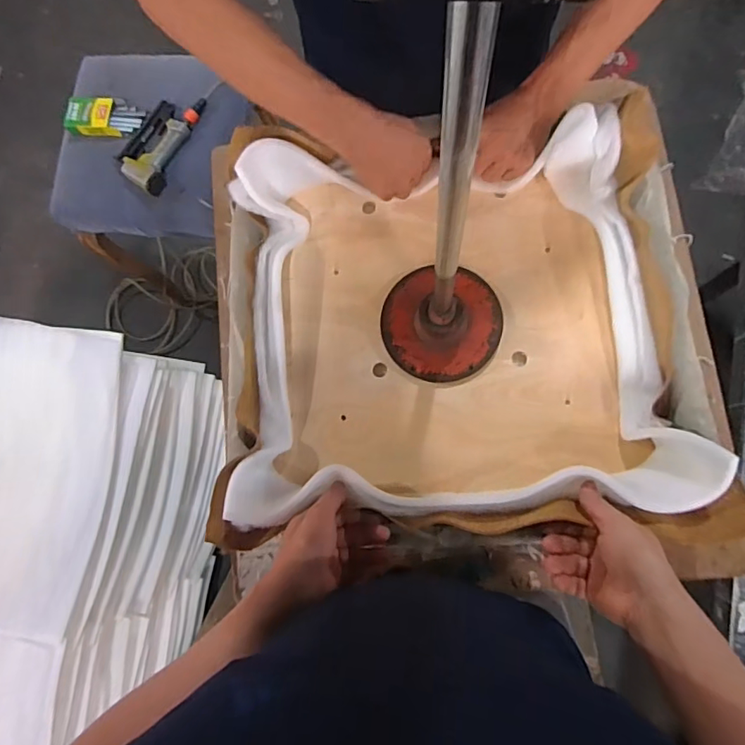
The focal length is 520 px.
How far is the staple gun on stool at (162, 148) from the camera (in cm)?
118.1
